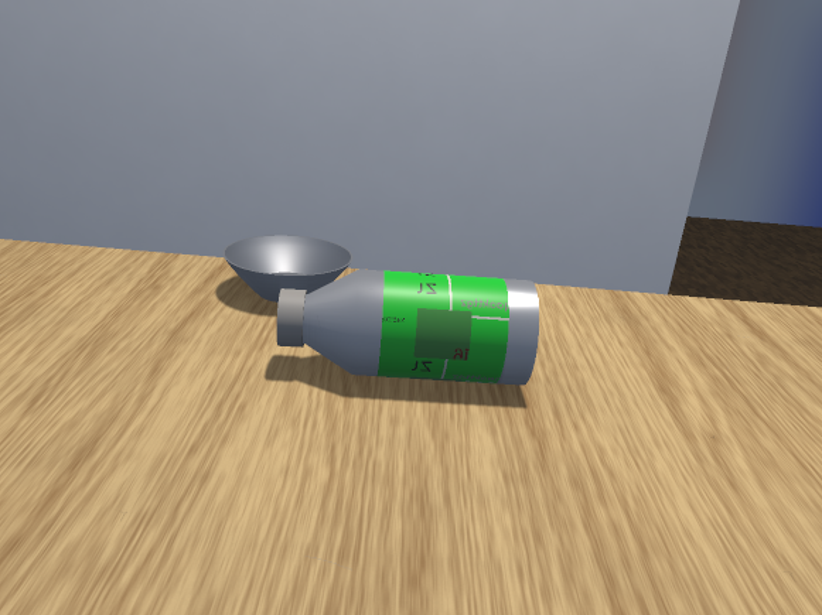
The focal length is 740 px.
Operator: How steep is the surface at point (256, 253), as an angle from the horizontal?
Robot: 51°
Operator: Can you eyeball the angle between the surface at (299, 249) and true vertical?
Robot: 38°
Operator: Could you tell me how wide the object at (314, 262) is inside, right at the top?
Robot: 8.2 centimeters
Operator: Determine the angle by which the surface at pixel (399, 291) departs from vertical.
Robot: 60°
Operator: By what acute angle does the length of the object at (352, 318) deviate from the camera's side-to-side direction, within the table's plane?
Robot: 3°
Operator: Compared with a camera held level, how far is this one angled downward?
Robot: 21°
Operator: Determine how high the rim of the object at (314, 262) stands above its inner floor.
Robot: 2.1 centimeters
